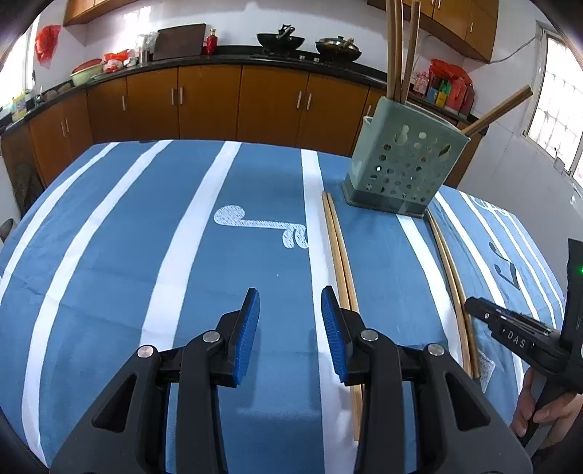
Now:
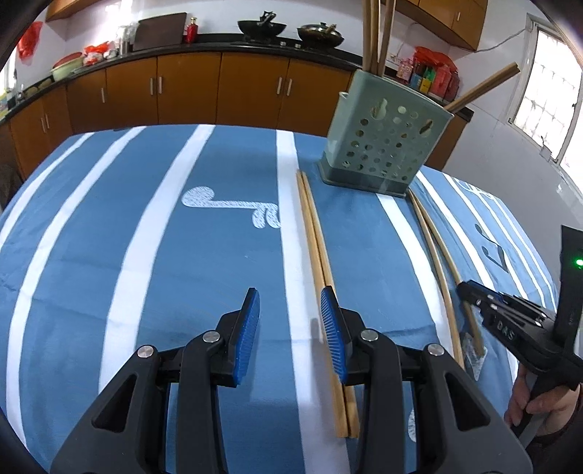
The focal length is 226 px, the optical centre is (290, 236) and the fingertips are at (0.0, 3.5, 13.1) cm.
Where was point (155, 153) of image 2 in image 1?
[183, 168]
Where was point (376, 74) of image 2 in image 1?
[400, 102]
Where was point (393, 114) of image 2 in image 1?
[414, 139]
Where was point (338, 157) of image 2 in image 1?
[362, 180]
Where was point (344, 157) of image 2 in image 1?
[367, 180]
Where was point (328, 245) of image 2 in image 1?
[352, 265]
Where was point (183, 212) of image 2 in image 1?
[215, 229]
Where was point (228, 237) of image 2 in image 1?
[260, 256]
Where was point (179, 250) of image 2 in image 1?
[213, 267]
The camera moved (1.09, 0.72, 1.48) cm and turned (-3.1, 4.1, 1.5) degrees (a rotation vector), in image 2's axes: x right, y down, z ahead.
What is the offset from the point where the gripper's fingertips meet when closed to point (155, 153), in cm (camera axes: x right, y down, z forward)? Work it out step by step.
In image 1: (183, 168)
Lens distortion: too large to triangulate
Depth by eye ≈ 25.4 cm
Right of the camera ≈ -18.7 cm
Down from the camera ≈ -11.5 cm
Offset = (right, down, depth) - fingertips = (-18.7, -11.5, 25.4) - (0.0, 3.5, 13.1) = (-18.7, -15.0, 12.3) cm
Between the fingers? no
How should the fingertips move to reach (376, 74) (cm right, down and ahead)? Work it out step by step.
In image 1: (400, 102)
Lens distortion: too large to triangulate
Depth by eye ≈ 16.6 cm
Right of the camera ≈ 8.4 cm
Down from the camera ≈ -15.8 cm
Offset = (right, down, depth) - fingertips = (8.4, -15.8, 16.6) - (0.0, 3.5, 13.1) = (8.4, -19.3, 3.5) cm
Between the fingers? no
